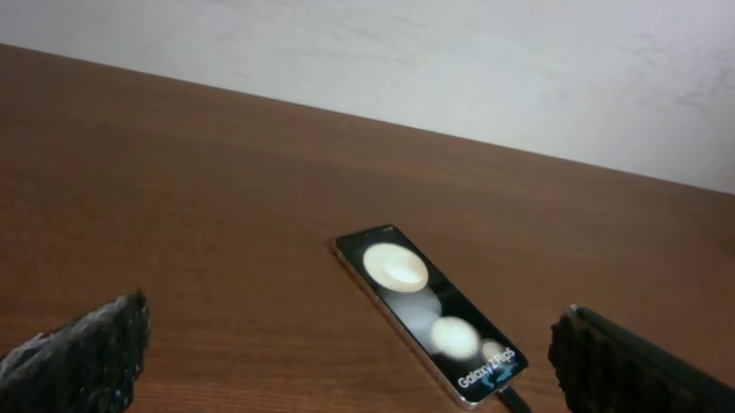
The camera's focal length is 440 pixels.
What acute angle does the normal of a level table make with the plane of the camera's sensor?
34 deg

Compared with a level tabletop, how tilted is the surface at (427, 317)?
1 deg

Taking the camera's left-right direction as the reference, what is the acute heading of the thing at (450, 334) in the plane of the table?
52 deg

